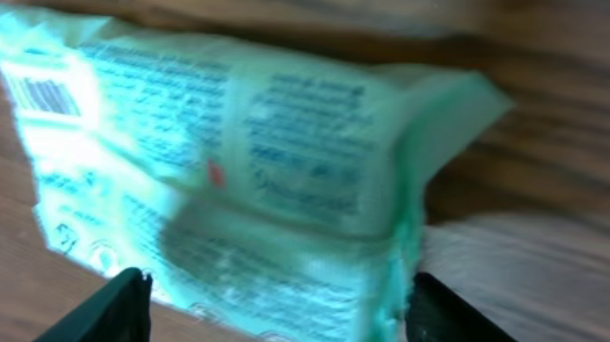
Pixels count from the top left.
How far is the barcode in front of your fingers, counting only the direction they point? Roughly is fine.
Approximately 30mm
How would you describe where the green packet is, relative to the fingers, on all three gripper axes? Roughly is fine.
Left: 10mm, up: 31mm, forward: 5mm
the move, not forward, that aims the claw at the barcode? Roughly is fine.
Left: 61mm, up: 35mm
